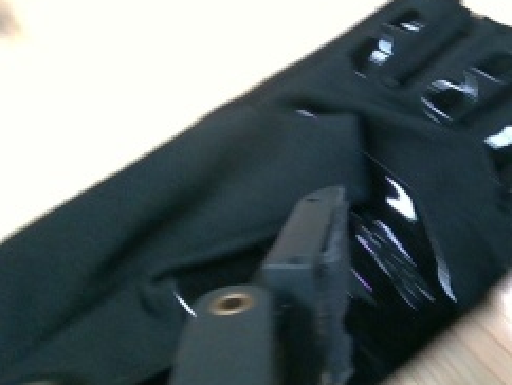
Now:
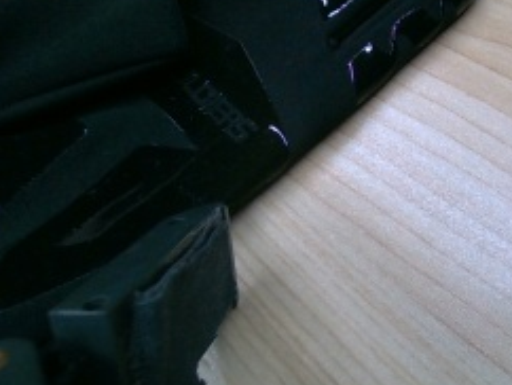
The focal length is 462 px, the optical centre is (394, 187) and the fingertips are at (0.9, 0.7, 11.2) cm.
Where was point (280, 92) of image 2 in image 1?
[450, 244]
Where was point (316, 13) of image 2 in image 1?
[485, 167]
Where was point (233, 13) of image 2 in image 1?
[408, 161]
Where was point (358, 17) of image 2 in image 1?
out of view
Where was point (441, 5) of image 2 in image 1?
out of view
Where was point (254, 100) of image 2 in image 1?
[427, 253]
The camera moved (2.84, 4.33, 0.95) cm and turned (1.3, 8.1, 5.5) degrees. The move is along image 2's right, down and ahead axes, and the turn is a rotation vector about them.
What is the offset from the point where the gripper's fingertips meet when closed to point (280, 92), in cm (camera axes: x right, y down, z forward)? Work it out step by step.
Same point in image 1: (450, 244)
Lens distortion: small
Without the rotation = (450, 244) rotated by (-1.3, -8.1, -5.5) degrees = (390, 252)
Parallax in y = 252 − 92 = 160 px
Pixels from centre = 252 − 187 = 65 px
Depth = (focal length × move down − pixels from centre × move ahead) / parallax = (462 × 4.33 − 65 × 0.95) / 160 = (2000.46 − 61.75) / 160 = 1938.71 / 160 = 12.1 cm
Right of the camera = (x − centre x) × depth / focal length = (280 − 394) × 12.1 / 462 = -3.0 cm
Down from the camera = (y − centre y) × depth / focal length = (92 − 187) × 12.1 / 462 = -2.5 cm
From the fingertips = (right, down, depth) − fingertips = (-3.0, -2.5, 12.1) − (0.9, 0.7, 11.2) = (-3.9, -3.2, 0.9) cm
Between the fingers? no
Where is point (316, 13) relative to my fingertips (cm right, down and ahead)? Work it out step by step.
Same point in image 1: (485, 167)
Lens distortion: small
Without the rotation = (485, 167) rotated by (-1.3, -8.1, -5.5) degrees = (417, 172)
Parallax in y = 172 − 13 = 159 px
Pixels from centre = 172 − 187 = -15 px
Depth = (focal length × move down − pixels from centre × move ahead) / parallax = (462 × 4.33 − (-15) × 0.95) / 159 = (2000.46 − (-14.25)) / 159 = 2014.71 / 159 = 12.7 cm
Right of the camera = (x − centre x) × depth / focal length = (316 − 394) × 12.7 / 462 = -2.1 cm
Down from the camera = (y − centre y) × depth / focal length = (13 − 187) × 12.7 / 462 = -4.8 cm
From the fingertips = (right, down, depth) − fingertips = (-2.1, -4.8, 12.7) − (0.9, 0.7, 11.2) = (-3.0, -5.5, 1.5) cm
Between the fingers? no
